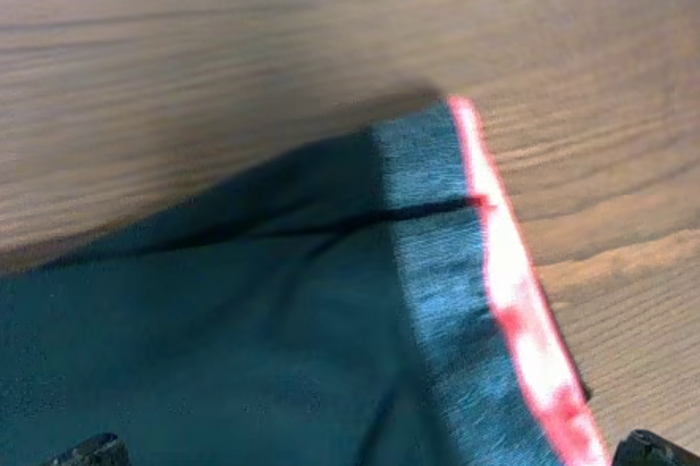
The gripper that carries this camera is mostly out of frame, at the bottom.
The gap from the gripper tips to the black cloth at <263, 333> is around 13.1 centimetres.
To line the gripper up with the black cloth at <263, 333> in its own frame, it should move 4.7 centimetres to the left and 4.4 centimetres down.
